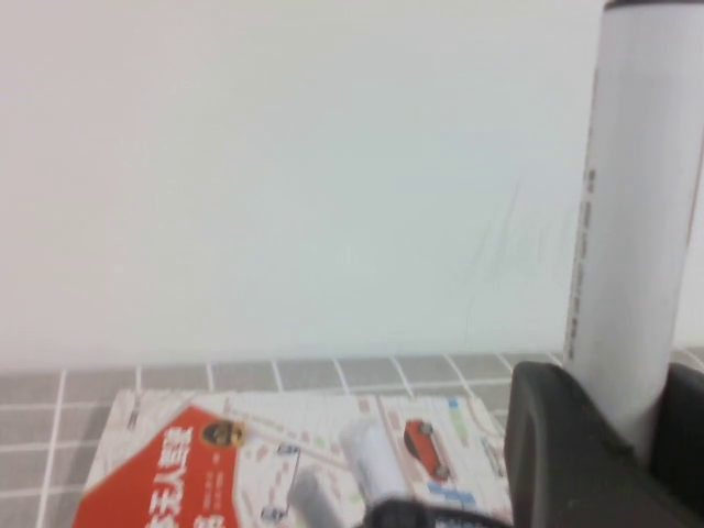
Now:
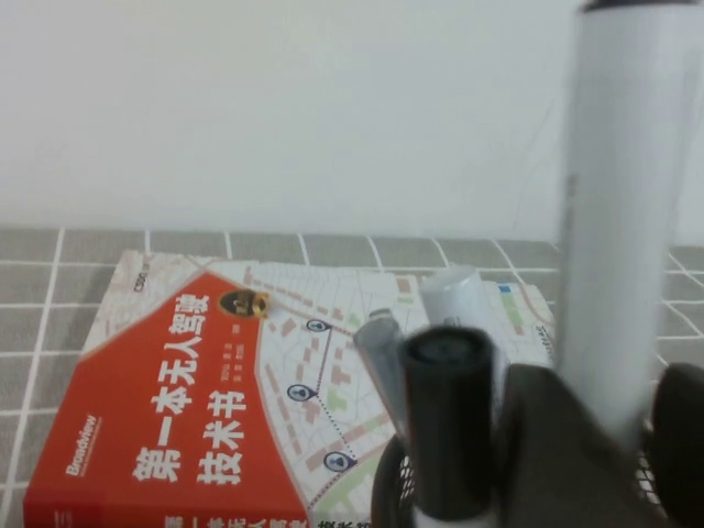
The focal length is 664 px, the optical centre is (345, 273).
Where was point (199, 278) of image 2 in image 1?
[184, 412]
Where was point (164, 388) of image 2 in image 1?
[155, 517]
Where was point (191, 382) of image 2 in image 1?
[178, 510]
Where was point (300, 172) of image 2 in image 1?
[271, 308]
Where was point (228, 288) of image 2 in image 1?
[209, 420]
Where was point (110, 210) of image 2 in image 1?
[105, 352]
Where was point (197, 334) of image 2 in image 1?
[182, 466]
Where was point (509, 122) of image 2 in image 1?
[449, 256]
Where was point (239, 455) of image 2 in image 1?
out of view
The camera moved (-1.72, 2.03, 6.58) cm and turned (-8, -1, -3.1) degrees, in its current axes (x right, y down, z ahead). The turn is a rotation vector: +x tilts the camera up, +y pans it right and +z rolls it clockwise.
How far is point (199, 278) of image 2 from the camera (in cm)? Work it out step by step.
In image 1: (184, 412)
Lens distortion: small
Without the rotation = (184, 412) rotated by (8, 1, 3.1) degrees = (194, 309)
Disparity in y = 309 − 278 = 31 px
Pixels from centre = 309 − 273 = 36 px
Depth = (focal length × move down − pixels from centre × move ahead) ÷ disparity = (664 × 2.03 − 36 × 6.58) ÷ 31 = (1347.92 − 236.88) ÷ 31 = 1111.04 ÷ 31 = 35.8 cm
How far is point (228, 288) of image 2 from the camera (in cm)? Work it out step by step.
In image 1: (209, 420)
Lens distortion: small
Without the rotation = (209, 420) rotated by (8, 1, 3.1) degrees = (219, 318)
Disparity in y = 318 − 288 = 30 px
Pixels from centre = 318 − 273 = 45 px
Depth = (focal length × move down − pixels from centre × move ahead) ÷ disparity = (664 × 2.03 − 45 × 6.58) ÷ 30 = (1347.92 − 296.1) ÷ 30 = 1051.82 ÷ 30 = 35.1 cm
